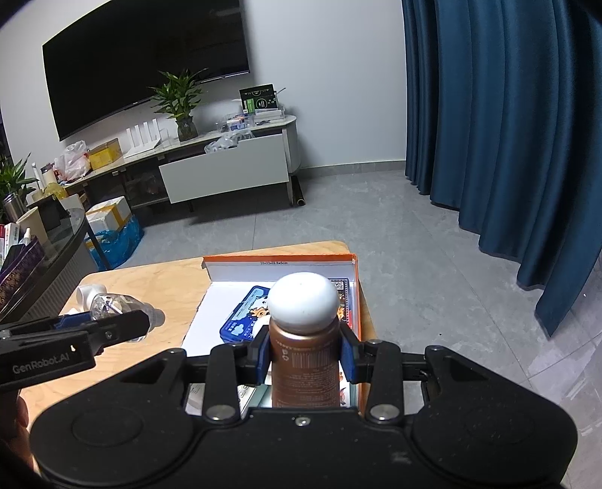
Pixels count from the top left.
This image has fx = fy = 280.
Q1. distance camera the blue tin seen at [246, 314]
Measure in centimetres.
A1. 32.9

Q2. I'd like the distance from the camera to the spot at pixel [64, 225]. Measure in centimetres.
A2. 64.7

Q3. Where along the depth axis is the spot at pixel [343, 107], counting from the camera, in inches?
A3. 58.3

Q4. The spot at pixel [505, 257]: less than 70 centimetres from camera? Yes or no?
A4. No.

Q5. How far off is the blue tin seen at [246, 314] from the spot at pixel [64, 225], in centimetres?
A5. 78.2

